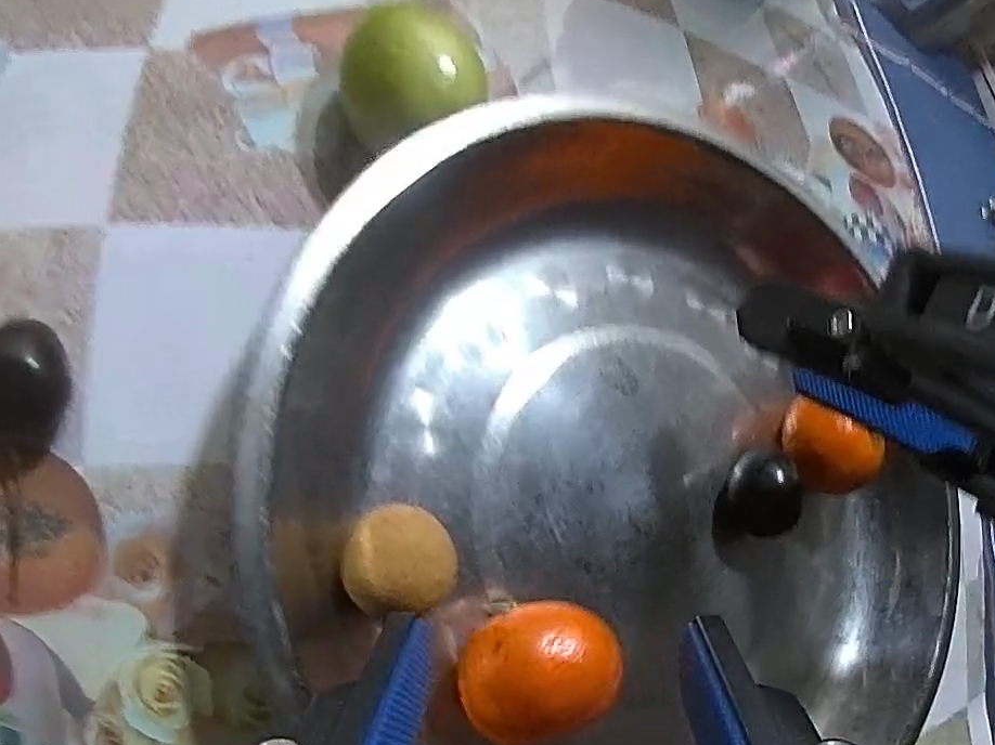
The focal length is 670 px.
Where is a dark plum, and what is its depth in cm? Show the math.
Pixel: (762, 495)
Endpoints: (753, 449), (760, 537)
Apparent size = sqrt((760 - 753)^2 + (537 - 449)^2) = 88 px
Actual size ≈ 2.7 cm
Distance from the camera = focal length * actual size / apparent size = 670 * 2.7 / 88 = 20.6 cm
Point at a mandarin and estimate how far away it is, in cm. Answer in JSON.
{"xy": [540, 674], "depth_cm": 13.4}
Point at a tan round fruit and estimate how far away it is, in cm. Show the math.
Pixel: (399, 560)
Endpoints: (340, 559), (457, 559)
Apparent size = 457 - 340 = 117 px
Actual size ≈ 2.6 cm
Distance from the camera = focal length * actual size / apparent size = 670 * 2.6 / 117 = 14.9 cm
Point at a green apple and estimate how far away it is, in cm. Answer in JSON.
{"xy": [413, 62], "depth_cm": 14.4}
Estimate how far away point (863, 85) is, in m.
0.313
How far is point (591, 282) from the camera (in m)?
0.198
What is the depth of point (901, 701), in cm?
19.9
